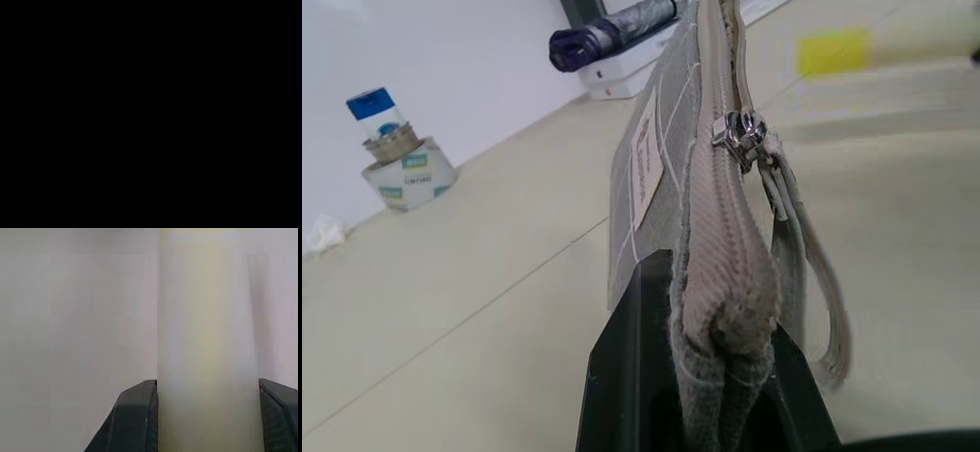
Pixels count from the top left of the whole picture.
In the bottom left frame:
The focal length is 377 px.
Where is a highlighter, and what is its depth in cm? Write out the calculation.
Position in the image: (207, 352)
Edges: (158, 322), (251, 321)
Size in pixels = √((251 - 158)² + (322 - 321)²) = 93 px
Physical size ≈ 2.3 cm
Depth = focal length · physical size / size in pixels = 377 · 2.3 / 93 = 9.3 cm
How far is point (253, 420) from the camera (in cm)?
8.1
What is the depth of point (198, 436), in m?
0.081
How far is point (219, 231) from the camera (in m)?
0.102
